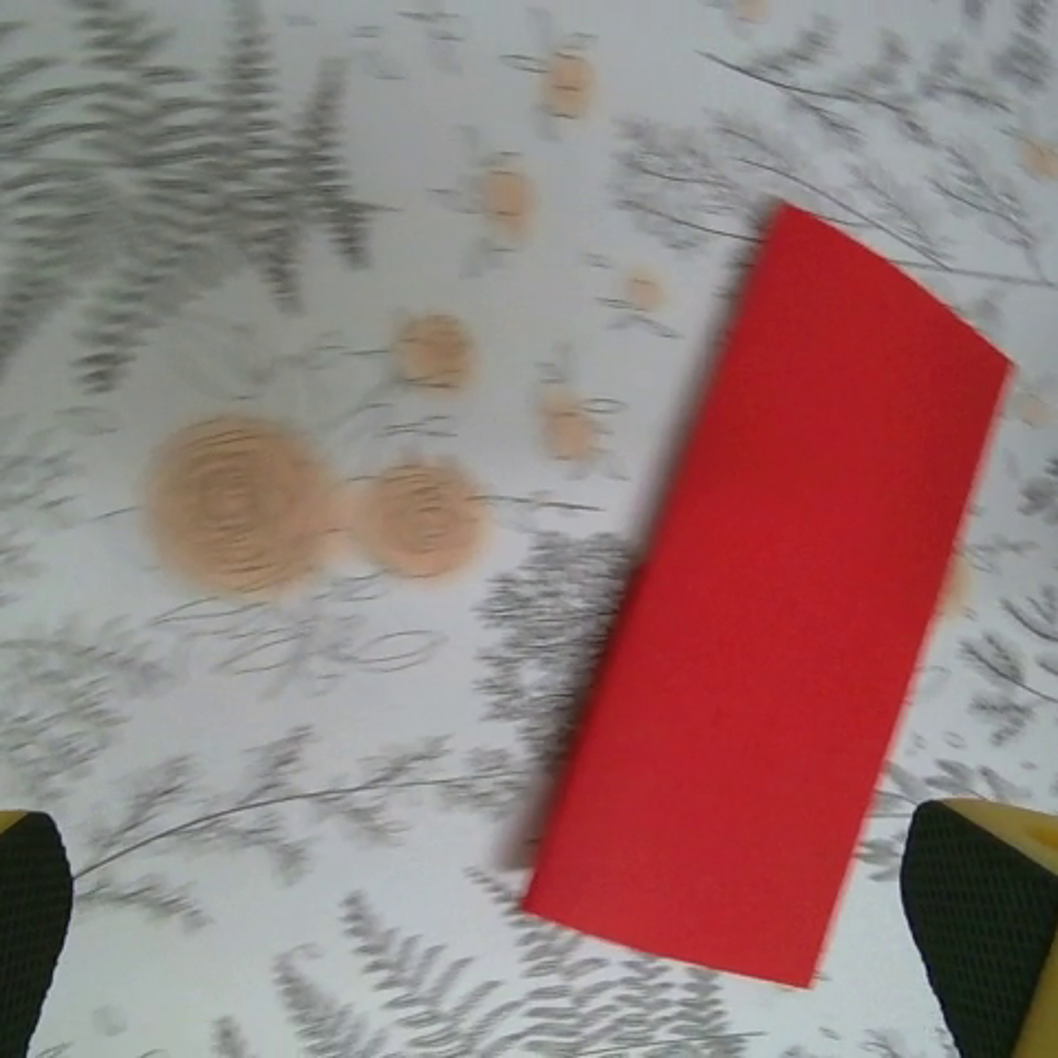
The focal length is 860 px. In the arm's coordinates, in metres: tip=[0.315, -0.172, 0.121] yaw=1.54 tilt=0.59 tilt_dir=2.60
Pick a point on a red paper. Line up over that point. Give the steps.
Red paper: pixel (754, 677)
Going straight down, the gripper lands at: (333, 707)
Offset right in the picture ~ 0.110 m
Offset up in the picture ~ 0.001 m
Picture right, in the arm's axes = (cos(yaw), sin(yaw)) = (cos(1.54), sin(1.54)) = (0.031, 1.000)
Picture up, in the arm's axes = (-sin(yaw), cos(yaw)) = (-1.000, 0.031)
Move = offset right * picture right + offset up * picture up = 0.110 * (0.031, 1.000) + 0.001 * (-1.000, 0.031) = (0.002, 0.110) m
New position = tip + move = (0.315, -0.172) + (0.002, 0.110) = (0.317, -0.062) m
Distance to move = sqrt(0.002**2 + 0.110**2) = 0.110 m
Lined up already (within 0.02 m)? 0.110 >= 0.02, so no
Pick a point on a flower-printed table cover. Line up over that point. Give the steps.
Flower-printed table cover: pixel (426, 243)
Going straight down, the gripper lands at: (333, 707)
Offset right in the picture ~ 0.022 m
Offset up in the picture ~ 0.108 m
Picture right, in the arm's axes = (cos(yaw), sin(yaw)) = (cos(1.54), sin(1.54)) = (0.031, 1.000)
Picture up, in the arm's axes = (-sin(yaw), cos(yaw)) = (-1.000, 0.031)
Move = offset right * picture right + offset up * picture up = 0.022 * (0.031, 1.000) + 0.108 * (-1.000, 0.031) = (-0.107, 0.025) m
New position = tip + move = (0.315, -0.172) + (-0.107, 0.025) = (0.208, -0.147) m
Distance to move = sqrt((-0.107)**2 + 0.025**2) = 0.110 m
Lined up already (within 0.02 m)? 0.110 >= 0.02, so no
